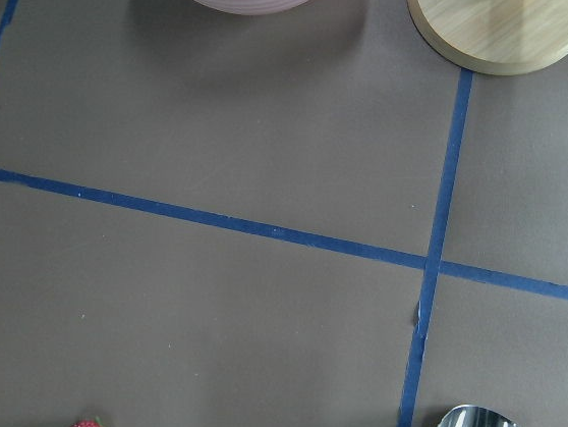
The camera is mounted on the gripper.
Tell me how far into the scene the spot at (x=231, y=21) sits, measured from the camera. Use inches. 15.5 in
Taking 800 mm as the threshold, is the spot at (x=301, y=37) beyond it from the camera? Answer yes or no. no
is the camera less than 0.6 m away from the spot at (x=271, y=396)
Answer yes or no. yes
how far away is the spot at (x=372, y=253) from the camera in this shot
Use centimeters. 35.7 cm
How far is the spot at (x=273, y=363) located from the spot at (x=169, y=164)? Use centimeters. 17.6 cm
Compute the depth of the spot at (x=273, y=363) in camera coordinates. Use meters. 0.355 m
